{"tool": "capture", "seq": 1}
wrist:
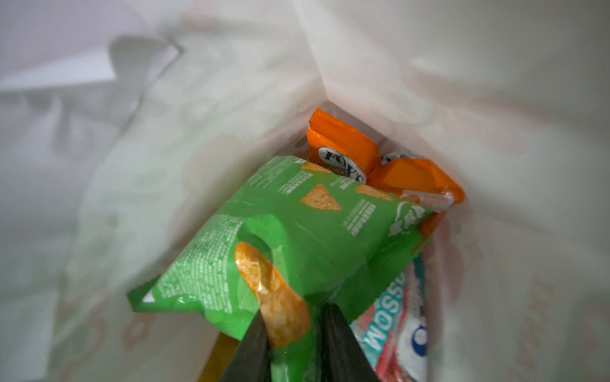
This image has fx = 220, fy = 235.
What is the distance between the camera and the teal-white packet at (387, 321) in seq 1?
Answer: Maybe 12.1 centimeters.
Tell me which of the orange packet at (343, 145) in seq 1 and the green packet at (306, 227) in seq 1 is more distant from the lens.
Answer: The orange packet is the farther one.
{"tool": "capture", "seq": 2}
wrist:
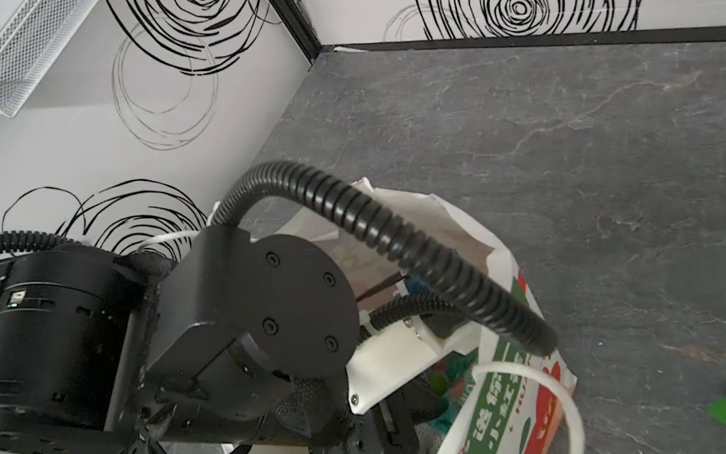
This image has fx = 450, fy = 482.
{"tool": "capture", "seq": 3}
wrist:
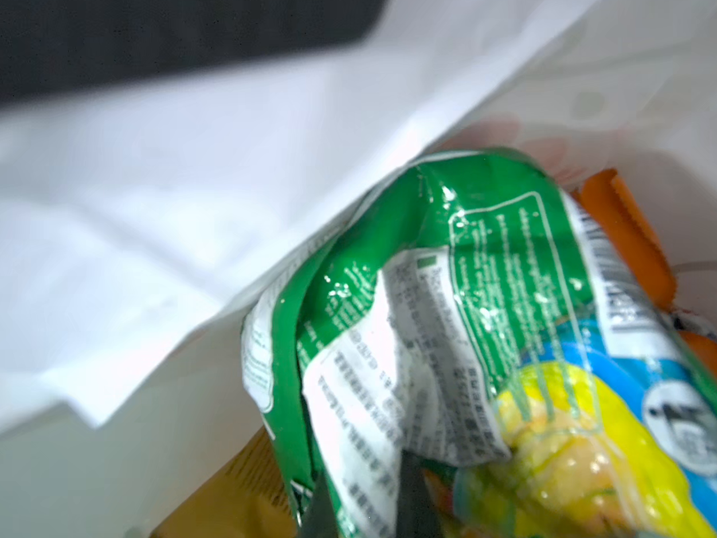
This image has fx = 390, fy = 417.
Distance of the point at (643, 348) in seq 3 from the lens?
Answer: It's about 6.3 centimeters away.
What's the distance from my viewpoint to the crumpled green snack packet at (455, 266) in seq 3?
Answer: Estimated at 8.1 centimeters.
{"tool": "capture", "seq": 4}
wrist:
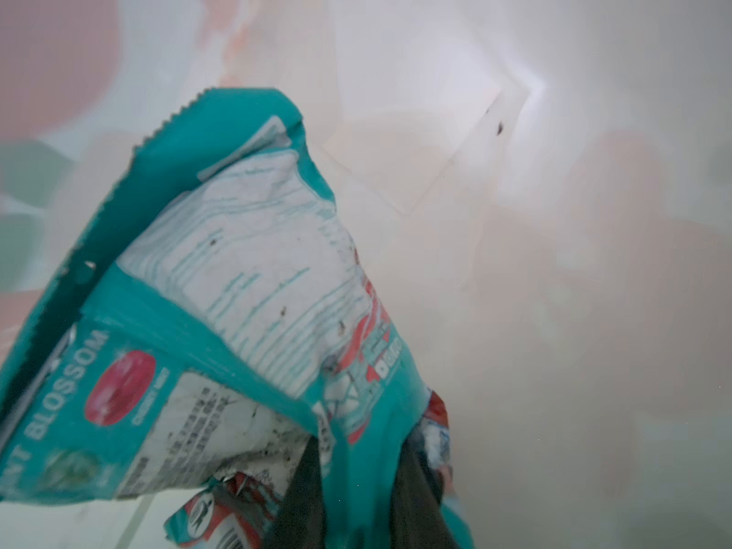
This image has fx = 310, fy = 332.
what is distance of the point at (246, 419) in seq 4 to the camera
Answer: Depth: 8.7 centimeters.
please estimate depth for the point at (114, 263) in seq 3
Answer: 5.1 centimeters, roughly.
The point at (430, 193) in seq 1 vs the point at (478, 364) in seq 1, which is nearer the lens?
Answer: Should be the point at (478, 364) in seq 1.
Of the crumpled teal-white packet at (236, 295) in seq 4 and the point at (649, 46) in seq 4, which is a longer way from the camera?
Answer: The point at (649, 46) in seq 4 is the more distant one.
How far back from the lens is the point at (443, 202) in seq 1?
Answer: Depth: 12.7 centimeters.
